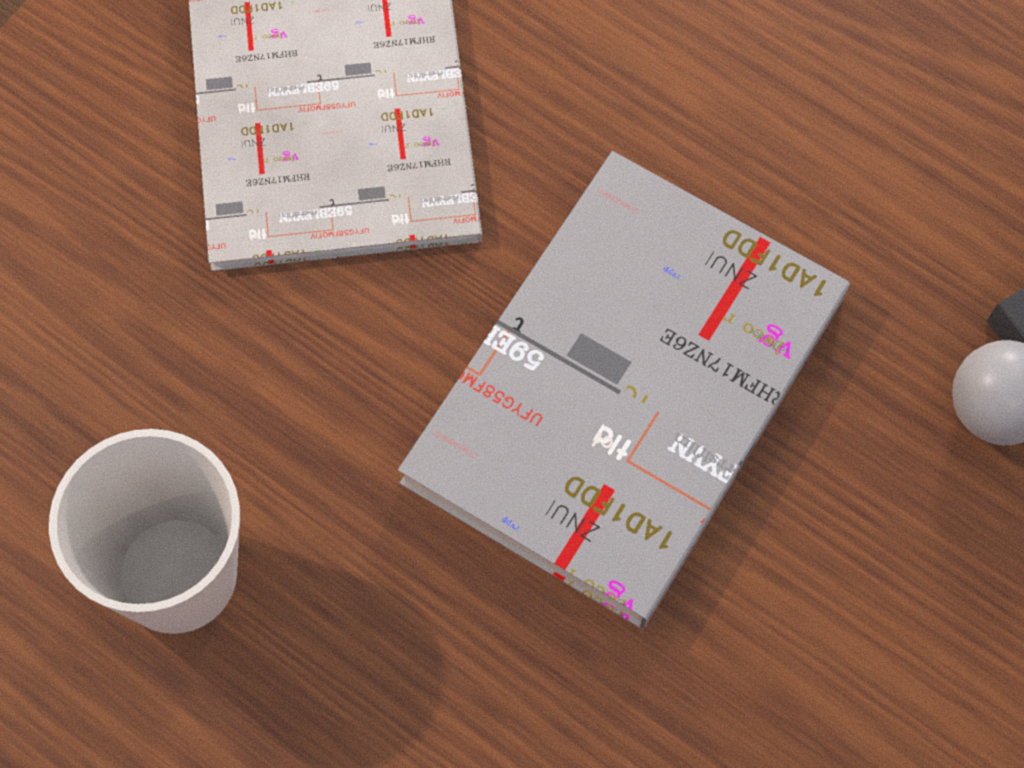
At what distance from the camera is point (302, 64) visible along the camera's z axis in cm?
93.3

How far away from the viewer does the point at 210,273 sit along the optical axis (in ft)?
2.969

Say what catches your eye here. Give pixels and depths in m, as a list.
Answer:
- cup (149,529): 0.857 m
- book (624,387): 0.866 m

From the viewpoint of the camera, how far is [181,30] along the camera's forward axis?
95.0 cm

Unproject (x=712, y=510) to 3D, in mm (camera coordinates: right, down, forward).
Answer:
(87, 55, 848)

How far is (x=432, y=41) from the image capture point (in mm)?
938

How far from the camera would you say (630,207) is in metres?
0.898

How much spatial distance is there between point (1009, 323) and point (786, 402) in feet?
0.350

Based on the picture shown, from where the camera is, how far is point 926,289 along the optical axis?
2.975 ft

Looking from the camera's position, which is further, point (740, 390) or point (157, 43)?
point (157, 43)

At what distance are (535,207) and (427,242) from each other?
0.178 ft

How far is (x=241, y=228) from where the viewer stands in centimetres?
90.2

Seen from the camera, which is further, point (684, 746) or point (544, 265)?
point (544, 265)

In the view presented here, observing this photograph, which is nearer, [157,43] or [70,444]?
[70,444]

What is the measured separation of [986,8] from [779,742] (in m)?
0.382

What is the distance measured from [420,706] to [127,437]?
0.172 metres

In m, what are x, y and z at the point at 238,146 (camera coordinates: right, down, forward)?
(-0.129, -0.112, 0.917)

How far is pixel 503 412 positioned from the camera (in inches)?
33.92
